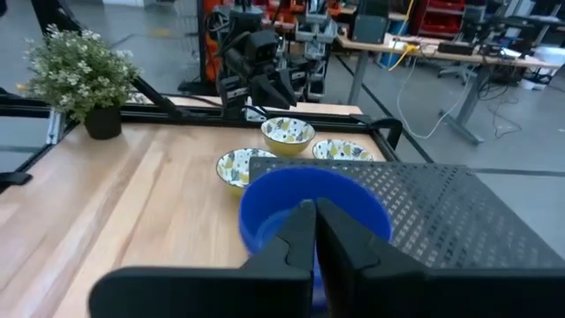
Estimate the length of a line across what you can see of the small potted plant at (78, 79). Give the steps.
True size ~ 15.0 cm
Endpoints: (61, 110), (101, 40)
Size in pixels = sqrt((101 - 61)**2 + (110 - 40)**2) = 81 px
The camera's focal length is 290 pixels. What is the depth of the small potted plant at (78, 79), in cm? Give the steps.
Depth = focal length * true size / size in pixels = 290 * 15.0 / 81 = 53.7 cm
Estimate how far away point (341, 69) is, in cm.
428.3
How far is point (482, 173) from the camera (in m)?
2.442
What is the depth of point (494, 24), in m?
3.155
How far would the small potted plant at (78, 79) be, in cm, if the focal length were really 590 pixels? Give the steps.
Depth = focal length * true size / size in pixels = 590 * 15.0 / 81 = 109.3 cm
